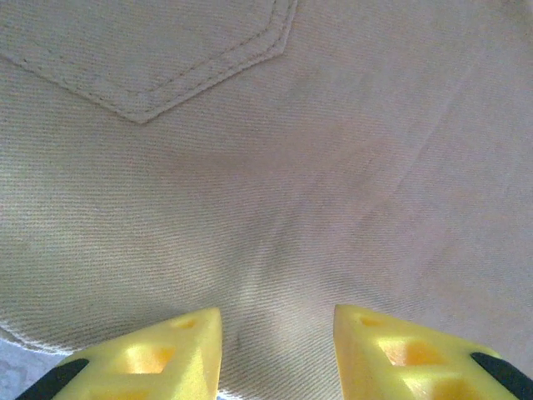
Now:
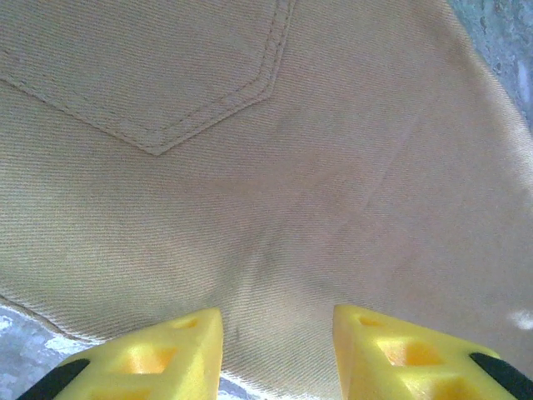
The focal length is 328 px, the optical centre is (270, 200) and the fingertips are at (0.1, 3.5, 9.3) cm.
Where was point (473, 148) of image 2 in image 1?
[527, 122]
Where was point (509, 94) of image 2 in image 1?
out of view
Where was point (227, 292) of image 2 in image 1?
[228, 292]
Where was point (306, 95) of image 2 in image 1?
[327, 53]
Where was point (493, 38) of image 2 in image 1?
out of view
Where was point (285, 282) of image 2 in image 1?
[298, 278]
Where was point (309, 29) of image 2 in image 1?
out of view
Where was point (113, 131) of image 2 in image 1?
[86, 92]
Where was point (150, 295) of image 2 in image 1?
[133, 294]
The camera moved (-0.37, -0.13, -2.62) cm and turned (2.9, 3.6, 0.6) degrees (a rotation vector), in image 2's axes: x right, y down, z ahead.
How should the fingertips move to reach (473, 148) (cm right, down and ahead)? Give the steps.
In image 1: (527, 122)
Lens distortion: small
With the camera's turn undone = (527, 122) rotated by (-2.9, -3.6, -0.6) degrees = (492, 140)
Disparity in x = 492 - 473 = 19 px
Pixels from centre = 492 - 270 = 222 px
Depth = (focal length · move right - pixels from centre · move ahead) / disparity = (328 · (-0.37) - 222 · (-2.62)) / 19 = (-121.36 - (-581.64)) / 19 = 460.28 / 19 = 24.2 cm
Right of the camera ≈ 15.1 cm
Down from the camera ≈ -3.9 cm
From the fingertips = (right, down, depth) - fingertips = (15.1, -3.9, 24.2) - (0.1, 3.5, 9.3) = (15.0, -7.4, 14.9) cm
Is that point where the fingertips would close? no
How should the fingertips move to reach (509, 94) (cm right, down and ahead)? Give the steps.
In image 1: out of view, so can't triangulate
Depth by eye ≈ 24.8 cm
Right of the camera ≈ 18.3 cm
Down from the camera ≈ -8.1 cm
From the fingertips = (right, down, depth) - fingertips = (18.3, -8.1, 24.8) - (0.1, 3.5, 9.3) = (18.2, -11.6, 15.5) cm
Is that point where the fingertips would close? no
